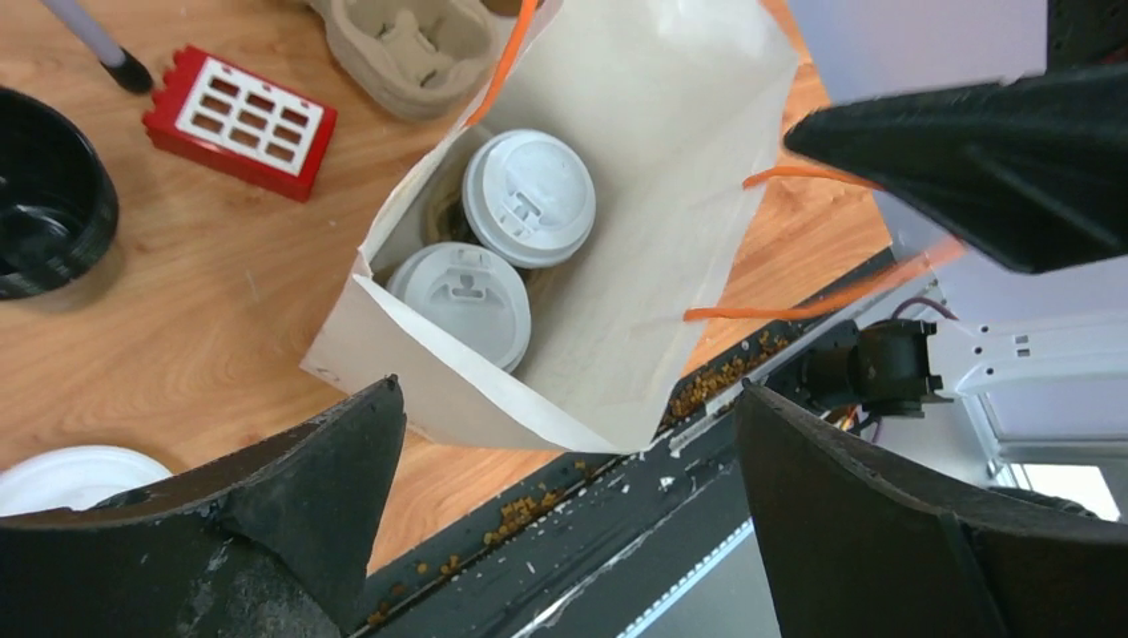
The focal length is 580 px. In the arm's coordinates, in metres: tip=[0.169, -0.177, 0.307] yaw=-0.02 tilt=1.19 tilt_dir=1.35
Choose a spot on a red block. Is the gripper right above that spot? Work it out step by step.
Red block: pixel (229, 120)
Going straight down, the gripper lands at: (513, 405)
Offset right in the image ≈ -0.117 m
Offset up in the image ≈ 0.197 m
Image right, in the arm's axes = (cos(yaw), sin(yaw)) = (cos(-0.02), sin(-0.02)) = (1.000, -0.020)
Image up, in the arm's axes = (-sin(yaw), cos(yaw)) = (0.020, 1.000)
Move = offset right × image right + offset up × image up = -0.117 × (1.000, -0.020) + 0.197 × (0.020, 1.000) = (-0.113, 0.199) m
Goal = tip + move = (0.169, -0.177) + (-0.113, 0.199) = (0.056, 0.022) m
Distance to move = √((-0.113)² + 0.199²) = 0.229 m
Lined up (within 0.02 m)? 0.229 ≥ 0.02, so no
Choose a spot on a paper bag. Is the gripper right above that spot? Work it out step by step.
Paper bag: pixel (652, 79)
Going straight down, the gripper lands at: (513, 405)
Offset right in the image ≈ 0.094 m
Offset up in the image ≈ 0.190 m
Image right, in the arm's axes = (cos(yaw), sin(yaw)) = (cos(-0.02), sin(-0.02)) = (1.000, -0.020)
Image up, in the arm's axes = (-sin(yaw), cos(yaw)) = (0.020, 1.000)
Move = offset right × image right + offset up × image up = 0.094 × (1.000, -0.020) + 0.190 × (0.020, 1.000) = (0.098, 0.188) m
Goal = tip + move = (0.169, -0.177) + (0.098, 0.188) = (0.267, 0.011) m
Distance to move = √(0.098² + 0.188²) = 0.212 m
Lined up (within 0.02 m)? 0.212 ≥ 0.02, so no
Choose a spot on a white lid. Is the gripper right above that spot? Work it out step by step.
White lid: pixel (527, 182)
Going straight down, the gripper lands at: (513, 405)
Offset right in the image ≈ 0.058 m
Offset up in the image ≈ 0.158 m
Image right, in the arm's axes = (cos(yaw), sin(yaw)) = (cos(-0.02), sin(-0.02)) = (1.000, -0.020)
Image up, in the arm's axes = (-sin(yaw), cos(yaw)) = (0.020, 1.000)
Move = offset right × image right + offset up × image up = 0.058 × (1.000, -0.020) + 0.158 × (0.020, 1.000) = (0.061, 0.157) m
Goal = tip + move = (0.169, -0.177) + (0.061, 0.157) = (0.230, -0.020) m
Distance to move = √(0.061² + 0.157²) = 0.168 m
Lined up (within 0.02 m)? 0.168 ≥ 0.02, so no
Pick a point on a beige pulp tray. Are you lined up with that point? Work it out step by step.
Beige pulp tray: pixel (417, 47)
Going straight down, the gripper lands at: (513, 405)
Offset right in the image ≈ -0.005 m
Offset up in the image ≈ 0.296 m
Image right, in the arm's axes = (cos(yaw), sin(yaw)) = (cos(-0.02), sin(-0.02)) = (1.000, -0.020)
Image up, in the arm's axes = (-sin(yaw), cos(yaw)) = (0.020, 1.000)
Move = offset right × image right + offset up × image up = -0.005 × (1.000, -0.020) + 0.296 × (0.020, 1.000) = (0.001, 0.296) m
Goal = tip + move = (0.169, -0.177) + (0.001, 0.296) = (0.170, 0.119) m
Distance to move = √(0.001² + 0.296²) = 0.296 m
Lined up (within 0.02 m)? 0.296 ≥ 0.02, so no
